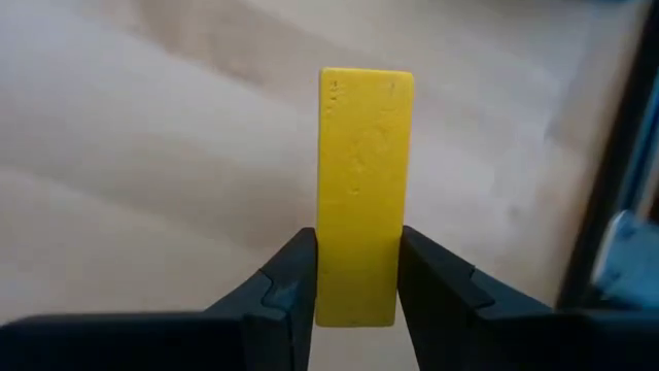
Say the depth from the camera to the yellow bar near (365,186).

Approximately 92 millimeters

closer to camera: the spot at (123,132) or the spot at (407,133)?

The spot at (407,133)

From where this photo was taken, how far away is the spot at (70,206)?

Approximately 192 millimeters

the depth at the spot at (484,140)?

Approximately 231 millimeters

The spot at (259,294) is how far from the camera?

Approximately 62 millimeters

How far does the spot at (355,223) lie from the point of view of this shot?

Approximately 93 millimeters

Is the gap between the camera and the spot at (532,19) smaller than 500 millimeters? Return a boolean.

True

